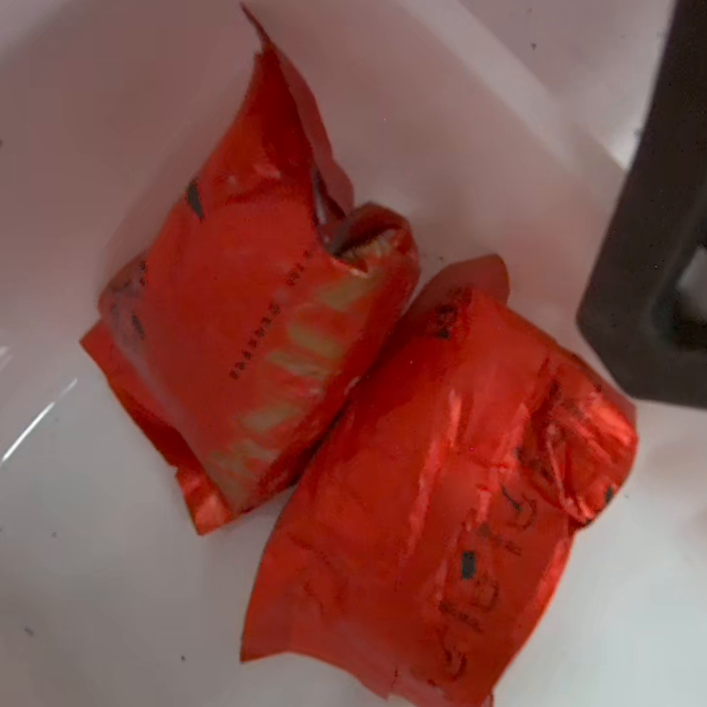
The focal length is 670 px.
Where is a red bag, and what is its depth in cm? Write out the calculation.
Location: (478, 450)
Endpoints: (330, 436), (563, 564)
Span in pixels = √((563 − 330)² + (564 − 436)²) = 266 px
Actual span ≈ 4.5 cm
Depth = focal length × actual span / span in pixels = 670 × 4.5 / 266 = 11.3 cm
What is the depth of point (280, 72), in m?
0.115
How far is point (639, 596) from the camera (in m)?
0.143
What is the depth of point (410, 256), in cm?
11.7
